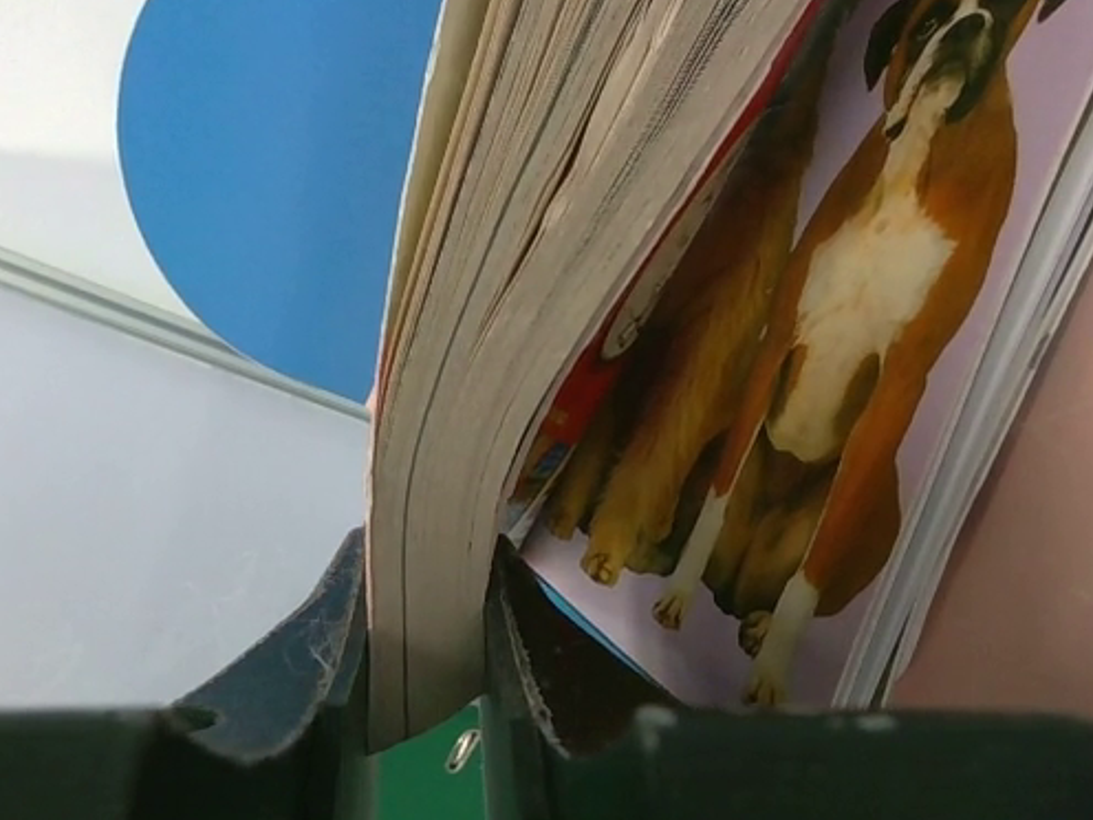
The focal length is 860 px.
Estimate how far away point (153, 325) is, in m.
0.876
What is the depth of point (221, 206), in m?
0.331
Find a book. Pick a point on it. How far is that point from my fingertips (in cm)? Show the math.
Where the fingertips would meet: at (434, 547), depth ≈ 14.9 cm
Book: at (765, 177), depth ≈ 16.0 cm
Forward = object depth − fingertip depth = 16.0 − 14.9 = 1.1 cm
Right of the fingertips ≈ 6.2 cm
Down from the fingertips ≈ -6.7 cm
Distance = √(forward² + right² + down²) = √(1.1² + 6.2² + (-6.7)²) = 9.2 cm
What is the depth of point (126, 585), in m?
0.840
